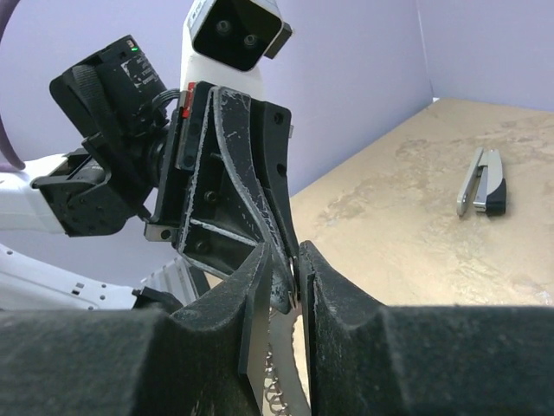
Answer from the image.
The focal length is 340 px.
the point at (346,252) vs the point at (94,191) nearer camera - the point at (94,191)
distance the point at (293,176) to the point at (391,283) - 37.8 centimeters
range to the point at (121,194) - 26.4 centimeters
the point at (391,283) depth - 48.2 centimeters
farther target (the point at (293,176), the point at (243,285)) - the point at (293,176)
depth of the point at (153,252) - 72.4 centimeters
